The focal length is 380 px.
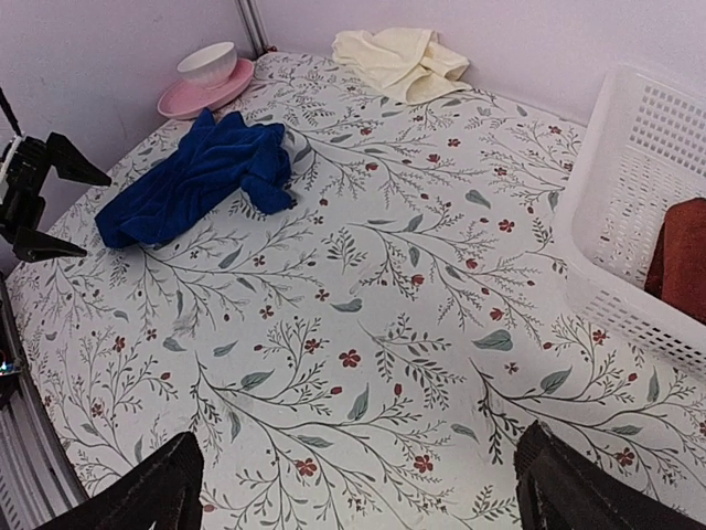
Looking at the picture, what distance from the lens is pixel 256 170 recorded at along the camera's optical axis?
405 millimetres

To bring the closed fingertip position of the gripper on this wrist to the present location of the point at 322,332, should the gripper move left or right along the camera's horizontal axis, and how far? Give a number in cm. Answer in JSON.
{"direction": "left", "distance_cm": 2.9}

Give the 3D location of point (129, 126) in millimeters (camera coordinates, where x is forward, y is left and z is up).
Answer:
(620, 446, 268)

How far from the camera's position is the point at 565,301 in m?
0.298

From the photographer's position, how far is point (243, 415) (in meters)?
0.288

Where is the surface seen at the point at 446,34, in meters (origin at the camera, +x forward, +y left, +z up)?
(0.486, -0.138, 0.343)

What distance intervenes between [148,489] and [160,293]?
0.356 meters

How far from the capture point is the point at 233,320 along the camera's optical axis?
34.3 cm

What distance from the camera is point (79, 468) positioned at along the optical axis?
0.267m

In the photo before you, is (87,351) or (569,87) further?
(569,87)

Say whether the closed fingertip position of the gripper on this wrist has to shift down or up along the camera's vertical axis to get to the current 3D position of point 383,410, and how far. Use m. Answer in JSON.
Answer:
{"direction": "down", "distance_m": 0.062}

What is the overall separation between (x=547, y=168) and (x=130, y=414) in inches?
20.46

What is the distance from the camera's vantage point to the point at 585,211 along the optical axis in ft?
0.856

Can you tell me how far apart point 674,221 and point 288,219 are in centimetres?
40.0

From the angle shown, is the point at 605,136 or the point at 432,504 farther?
the point at 605,136

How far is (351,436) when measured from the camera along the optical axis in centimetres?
26.6

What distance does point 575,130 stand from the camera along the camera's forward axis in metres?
0.424

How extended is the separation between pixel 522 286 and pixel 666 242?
0.153 m

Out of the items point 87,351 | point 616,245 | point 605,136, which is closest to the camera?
point 605,136

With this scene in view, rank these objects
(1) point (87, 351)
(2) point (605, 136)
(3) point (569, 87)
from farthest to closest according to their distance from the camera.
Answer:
(3) point (569, 87) > (1) point (87, 351) > (2) point (605, 136)

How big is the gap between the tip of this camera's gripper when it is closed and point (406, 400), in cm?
19.5

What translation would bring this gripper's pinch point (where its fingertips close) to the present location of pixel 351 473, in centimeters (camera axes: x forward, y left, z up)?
(15.6, 0.4, -10.4)

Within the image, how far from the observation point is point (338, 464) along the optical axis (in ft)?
0.838

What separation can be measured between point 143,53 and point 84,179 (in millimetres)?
400

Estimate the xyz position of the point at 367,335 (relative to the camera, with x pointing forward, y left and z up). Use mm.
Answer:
(314, -11, -62)

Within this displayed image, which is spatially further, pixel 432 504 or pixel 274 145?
pixel 274 145

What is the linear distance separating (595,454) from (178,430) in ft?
1.135
